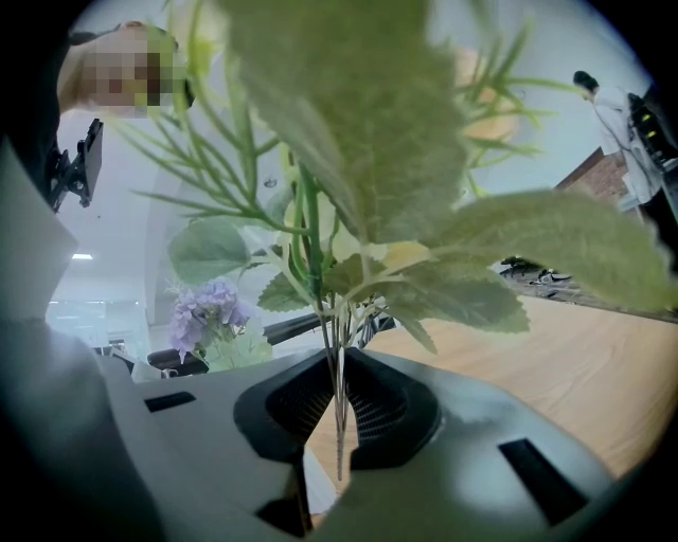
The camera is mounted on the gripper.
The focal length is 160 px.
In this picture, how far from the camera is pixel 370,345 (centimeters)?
Around 79.6 centimetres.
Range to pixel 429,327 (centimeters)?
Estimated at 69.4 centimetres.
